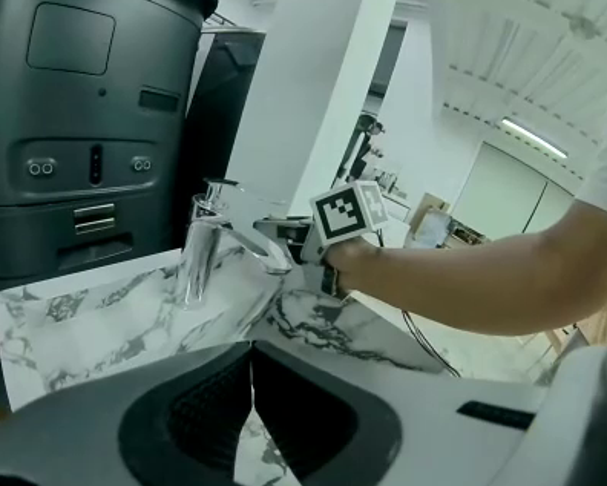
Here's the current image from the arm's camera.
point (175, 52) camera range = 39.0 centimeters
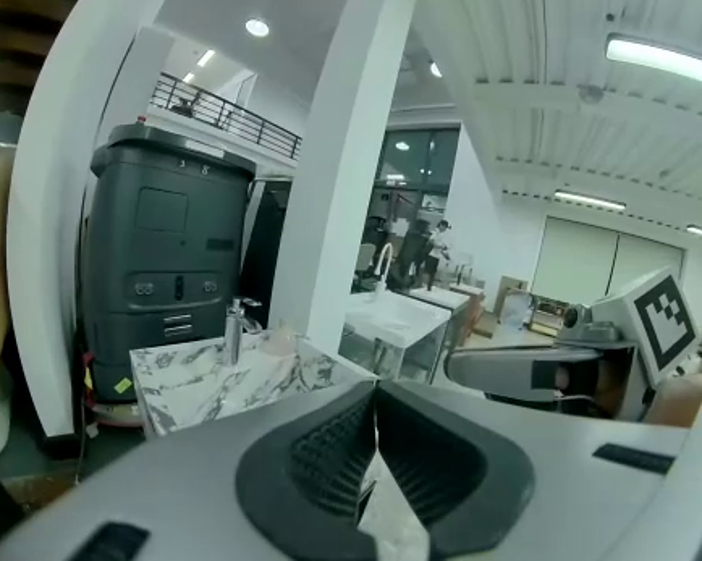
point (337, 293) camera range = 95.4 centimeters
